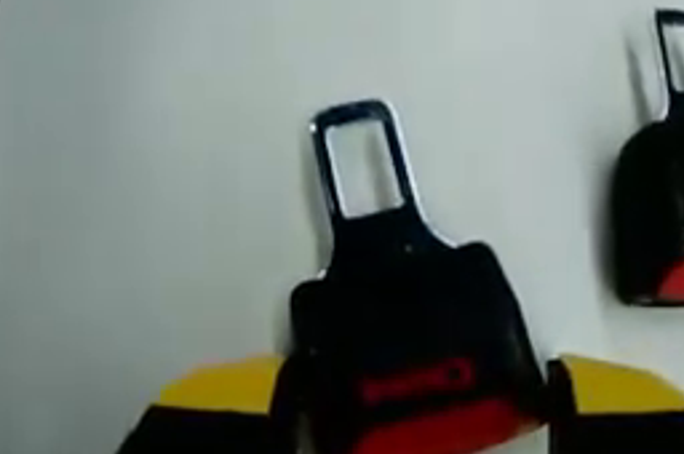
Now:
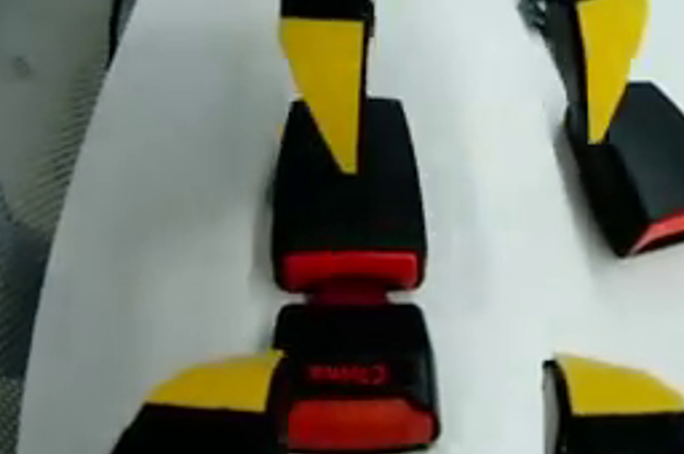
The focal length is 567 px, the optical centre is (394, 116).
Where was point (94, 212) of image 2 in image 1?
out of view
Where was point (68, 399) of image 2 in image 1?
out of view
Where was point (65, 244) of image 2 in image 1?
out of view
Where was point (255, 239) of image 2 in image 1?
out of view
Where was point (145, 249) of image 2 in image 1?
out of view
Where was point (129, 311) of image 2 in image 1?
out of view
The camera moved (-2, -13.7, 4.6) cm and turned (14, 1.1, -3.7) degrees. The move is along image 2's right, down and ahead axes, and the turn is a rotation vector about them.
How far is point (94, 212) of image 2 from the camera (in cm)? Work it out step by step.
Match in image 1: out of view, so can't triangulate
Estimated depth ≈ 19.9 cm
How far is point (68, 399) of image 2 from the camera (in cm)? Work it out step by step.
Match in image 1: out of view, so can't triangulate
Estimated depth ≈ 15.3 cm
